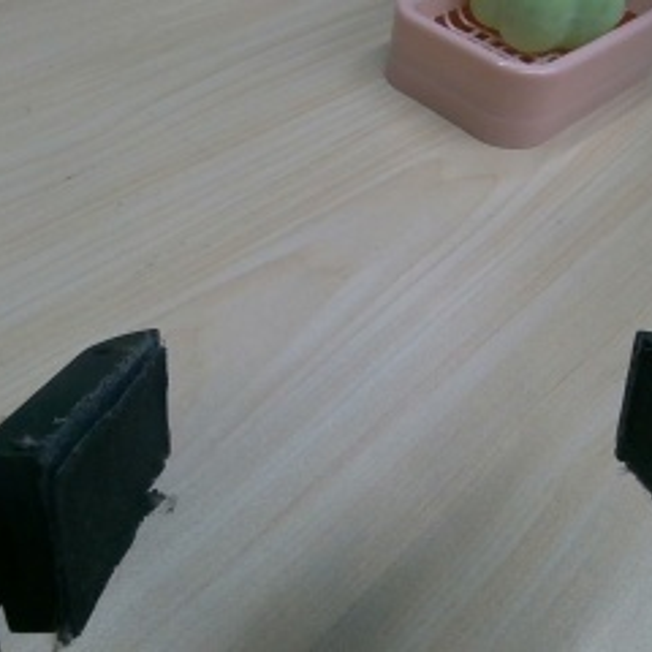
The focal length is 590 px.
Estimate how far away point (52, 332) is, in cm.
18.1
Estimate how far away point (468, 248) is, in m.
0.212
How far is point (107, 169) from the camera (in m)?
0.229
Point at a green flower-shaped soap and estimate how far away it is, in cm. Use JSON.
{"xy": [569, 31], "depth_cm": 24.6}
